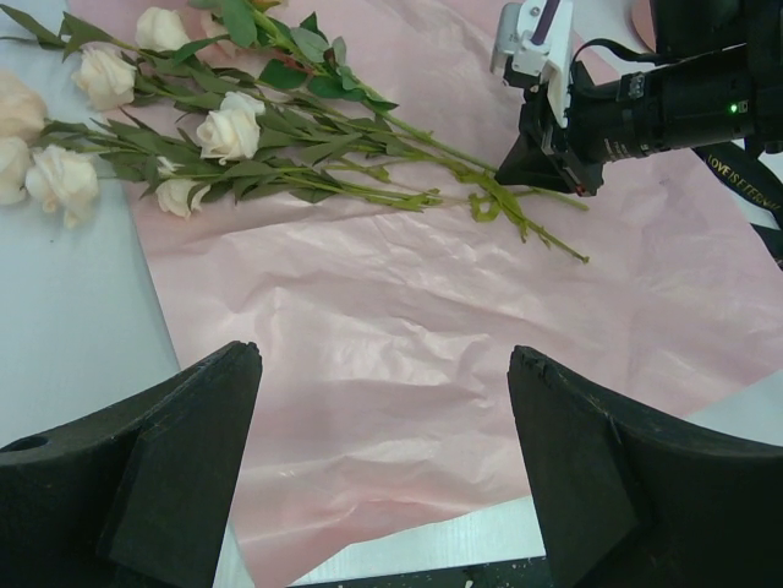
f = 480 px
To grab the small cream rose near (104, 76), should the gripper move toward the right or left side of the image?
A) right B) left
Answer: B
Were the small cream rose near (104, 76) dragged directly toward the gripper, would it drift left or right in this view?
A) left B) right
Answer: B
